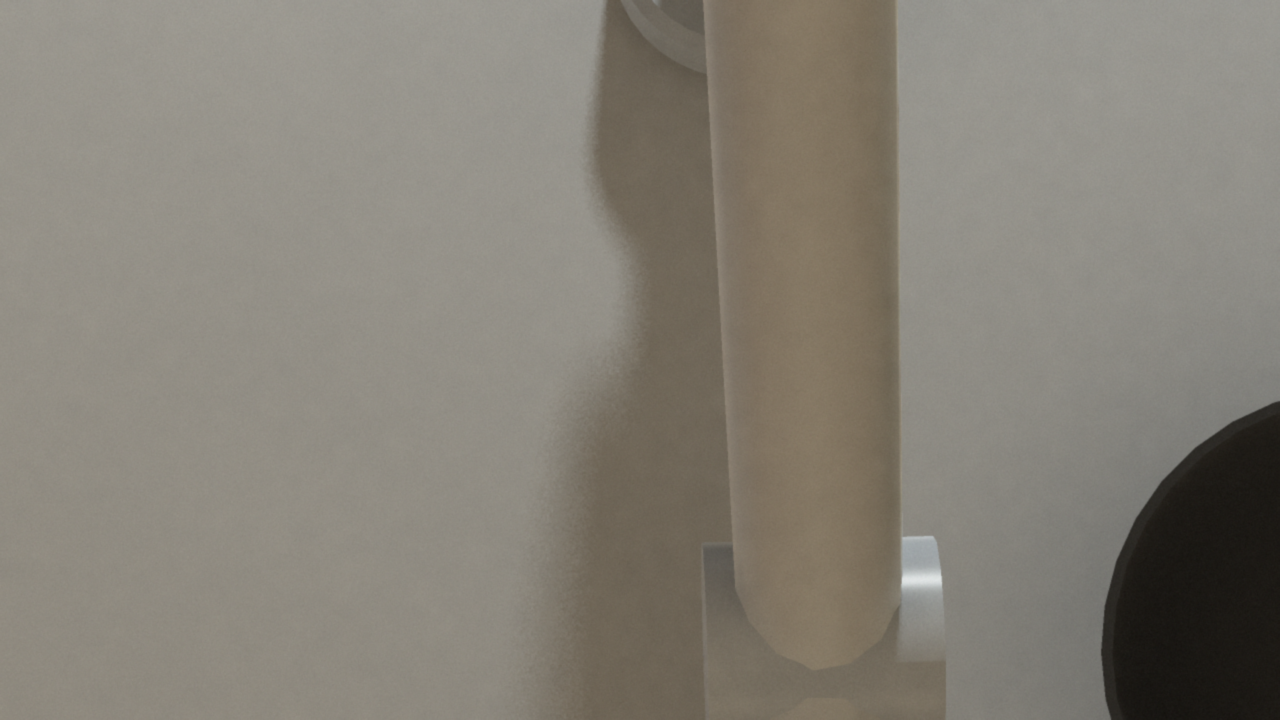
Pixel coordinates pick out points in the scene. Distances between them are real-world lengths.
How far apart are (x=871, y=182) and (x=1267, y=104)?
29.2cm

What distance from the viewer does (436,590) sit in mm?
1188

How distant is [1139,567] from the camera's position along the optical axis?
1.152 metres

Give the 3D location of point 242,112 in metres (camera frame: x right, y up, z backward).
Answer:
(-0.112, 0.070, -1.205)

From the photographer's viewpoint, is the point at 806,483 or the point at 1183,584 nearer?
the point at 806,483

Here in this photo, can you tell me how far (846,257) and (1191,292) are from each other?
265 millimetres

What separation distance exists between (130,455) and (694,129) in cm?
18.2

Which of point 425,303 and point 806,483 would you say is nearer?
point 806,483

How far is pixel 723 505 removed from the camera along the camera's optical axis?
46.92 inches

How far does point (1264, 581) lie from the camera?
118.5 centimetres

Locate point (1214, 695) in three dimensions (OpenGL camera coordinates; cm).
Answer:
(15.8, -9.2, -118.0)

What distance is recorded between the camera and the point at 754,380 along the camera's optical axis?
994 millimetres

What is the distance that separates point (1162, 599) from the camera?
116.9 cm

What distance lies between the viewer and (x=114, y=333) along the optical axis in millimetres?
1197

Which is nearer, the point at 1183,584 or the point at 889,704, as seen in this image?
the point at 889,704

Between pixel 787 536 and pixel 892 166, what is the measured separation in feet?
0.387

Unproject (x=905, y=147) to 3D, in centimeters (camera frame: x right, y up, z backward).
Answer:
(7.5, 6.0, -120.5)

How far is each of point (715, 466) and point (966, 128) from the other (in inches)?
4.68

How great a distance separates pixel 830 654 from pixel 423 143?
22.3 cm

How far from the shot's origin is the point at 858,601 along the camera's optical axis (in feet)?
3.446

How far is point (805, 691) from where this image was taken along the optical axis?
1068 millimetres
